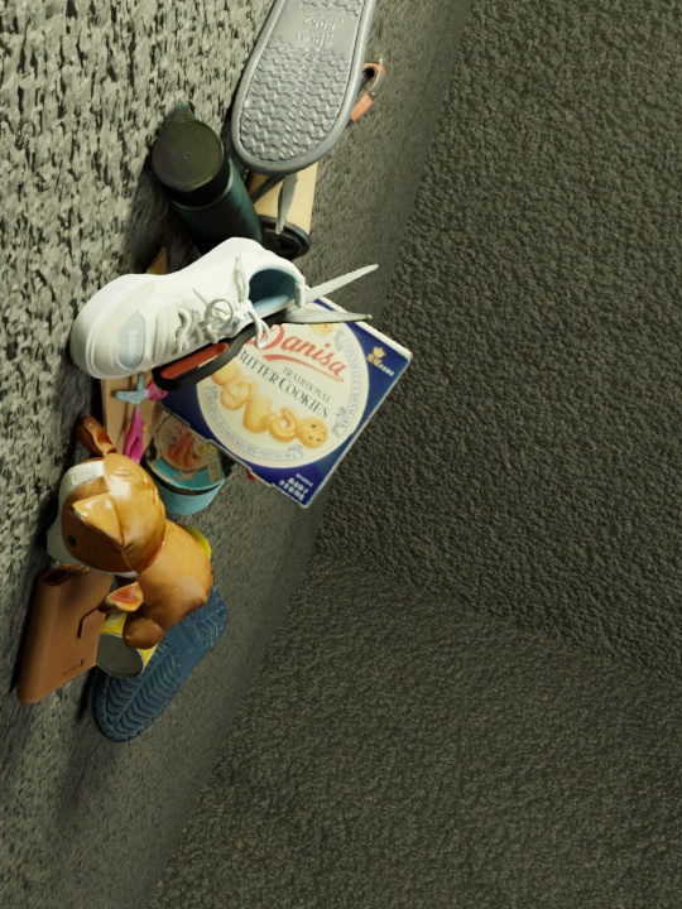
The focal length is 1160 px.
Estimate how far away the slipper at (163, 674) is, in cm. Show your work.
Opposite edges: (90, 713), (227, 621)
True size parallel to the image plane ≈ 20.8 cm
Apparent size = √((227 - 90)² + (713 - 621)²) = 165 px
Depth = focal length × true size / apparent size = 1160 × 20.8 / 165 = 146.2 cm
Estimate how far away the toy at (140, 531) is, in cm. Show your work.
Opposite edges: (76, 433), (211, 594)
True size parallel to the image plane ≈ 18.4 cm
Apparent size = √((211 - 76)² + (594 - 433)²) = 210 px
Depth = focal length × true size / apparent size = 1160 × 18.4 / 210 = 101.6 cm
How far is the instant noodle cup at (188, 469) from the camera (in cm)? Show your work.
Opposite edges: (153, 418), (230, 473)
True size parallel to the image plane ≈ 10.2 cm
Apparent size = √((230 - 153)² + (473 - 418)²) = 95 px
Depth = focal length × true size / apparent size = 1160 × 10.2 / 95 = 124.5 cm
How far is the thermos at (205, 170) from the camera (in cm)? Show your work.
Opposite edges: (181, 104), (258, 242)
True size parallel to the image plane ≈ 14.1 cm
Apparent size = √((258 - 181)² + (242 - 104)²) = 158 px
Depth = focal length × true size / apparent size = 1160 × 14.1 / 158 = 103.5 cm
